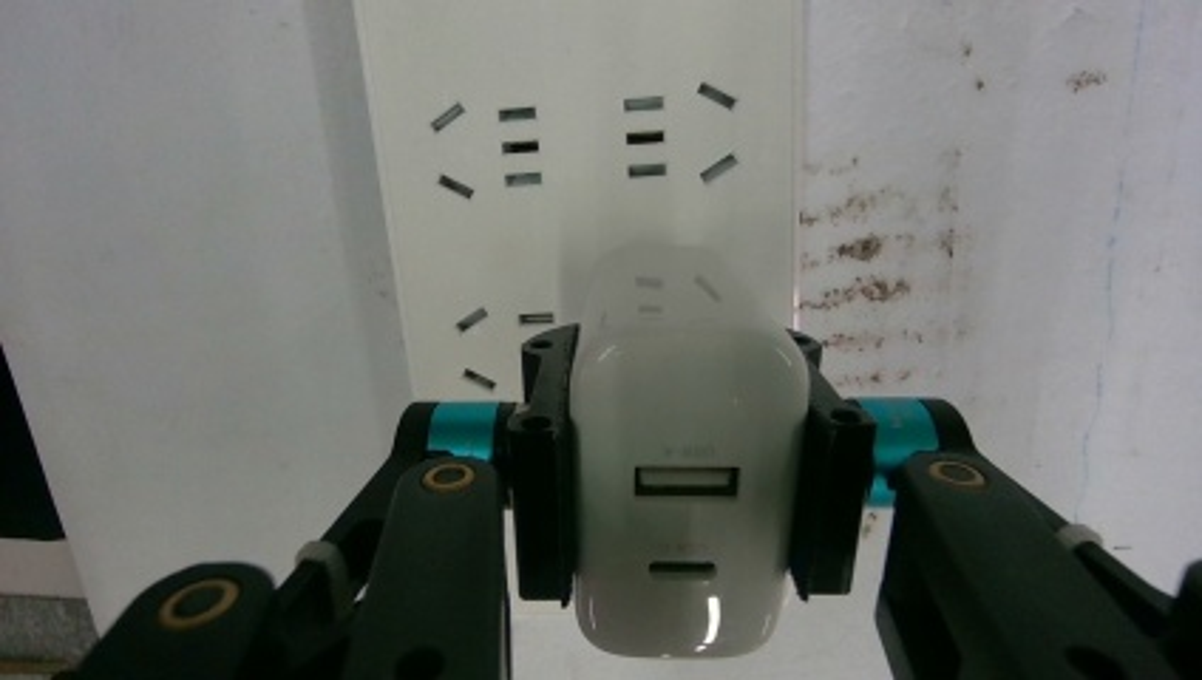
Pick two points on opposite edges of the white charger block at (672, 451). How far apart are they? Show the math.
True size ≈ 2.8 cm
Opposite edges: (579, 451), (798, 451)
Size in the image = 798 - 579 = 219 px
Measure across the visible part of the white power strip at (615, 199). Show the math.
True size ≈ 8.4 cm
Opposite edges: (384, 199), (792, 199)
Size in the image = 792 - 384 = 408 px
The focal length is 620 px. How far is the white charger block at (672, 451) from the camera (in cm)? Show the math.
Depth = focal length · true size / size in the image = 620 · 2.8 / 219 = 7.9 cm
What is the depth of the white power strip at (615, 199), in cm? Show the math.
Depth = focal length · true size / size in the image = 620 · 8.4 / 408 = 12.8 cm
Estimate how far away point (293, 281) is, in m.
0.17
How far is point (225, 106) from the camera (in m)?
0.15
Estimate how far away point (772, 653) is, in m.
0.18
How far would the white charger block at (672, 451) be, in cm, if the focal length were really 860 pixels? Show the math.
Depth = focal length · true size / size in the image = 860 · 2.8 / 219 = 11.0 cm
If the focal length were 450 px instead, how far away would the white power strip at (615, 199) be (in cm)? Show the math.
Depth = focal length · true size / size in the image = 450 · 8.4 / 408 = 9.3 cm
